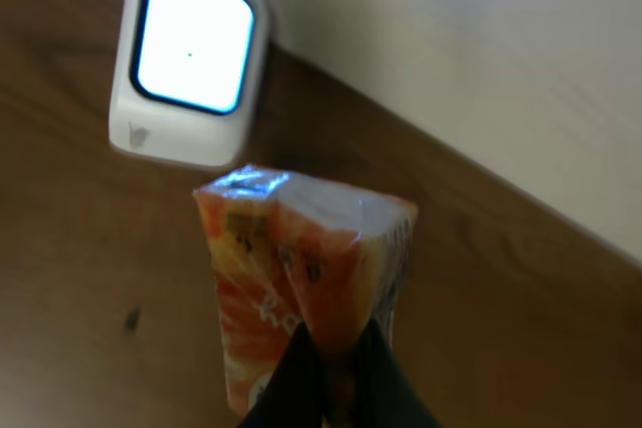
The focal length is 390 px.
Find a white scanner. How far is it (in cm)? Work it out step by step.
Position in the image: (190, 41)
Opposite edges: (115, 67), (259, 87)
Size in pixels = √((259 − 115)² + (87 − 67)²) = 145 px
Actual size ≈ 8.7 cm
Depth = focal length × actual size / size in pixels = 390 × 8.7 / 145 = 23.4 cm
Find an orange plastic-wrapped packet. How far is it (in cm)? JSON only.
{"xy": [309, 235], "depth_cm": 7.6}
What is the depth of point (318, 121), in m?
0.37
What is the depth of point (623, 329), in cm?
58.8
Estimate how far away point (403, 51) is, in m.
0.32
